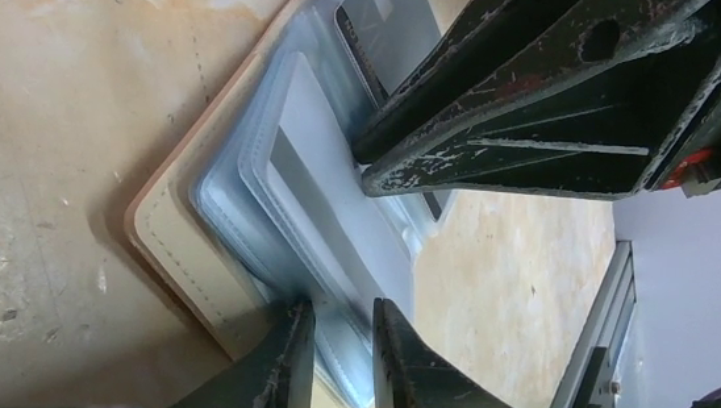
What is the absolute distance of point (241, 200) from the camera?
0.12 m

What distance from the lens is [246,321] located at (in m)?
0.14

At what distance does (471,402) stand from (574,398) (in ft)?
1.23

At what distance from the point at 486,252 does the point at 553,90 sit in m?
0.16

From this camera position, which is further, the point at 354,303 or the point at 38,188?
the point at 354,303

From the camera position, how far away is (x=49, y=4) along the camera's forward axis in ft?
0.34

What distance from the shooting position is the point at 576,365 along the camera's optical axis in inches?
16.95

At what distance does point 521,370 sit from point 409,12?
0.21 metres

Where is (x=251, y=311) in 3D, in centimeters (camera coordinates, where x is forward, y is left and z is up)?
(13.7, 2.7, -2.6)

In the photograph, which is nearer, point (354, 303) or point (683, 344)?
point (354, 303)

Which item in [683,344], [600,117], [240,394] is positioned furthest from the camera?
[683,344]

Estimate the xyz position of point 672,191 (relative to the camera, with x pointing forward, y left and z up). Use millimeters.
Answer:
(624, -337, 13)

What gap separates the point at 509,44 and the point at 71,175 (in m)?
0.11

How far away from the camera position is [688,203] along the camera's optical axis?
620mm

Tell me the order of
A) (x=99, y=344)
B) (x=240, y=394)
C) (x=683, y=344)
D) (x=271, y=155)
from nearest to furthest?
(x=240, y=394) < (x=99, y=344) < (x=271, y=155) < (x=683, y=344)

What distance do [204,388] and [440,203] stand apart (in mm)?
142

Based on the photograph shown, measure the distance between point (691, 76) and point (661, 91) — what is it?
0.042 feet

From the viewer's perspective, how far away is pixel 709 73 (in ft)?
0.40

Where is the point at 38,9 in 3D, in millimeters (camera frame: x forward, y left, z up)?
(102, 58, 35)

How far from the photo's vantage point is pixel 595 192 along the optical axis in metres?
0.17

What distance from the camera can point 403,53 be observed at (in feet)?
0.64

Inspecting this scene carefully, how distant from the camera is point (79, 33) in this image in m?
0.11

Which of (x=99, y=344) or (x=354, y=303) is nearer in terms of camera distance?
(x=99, y=344)
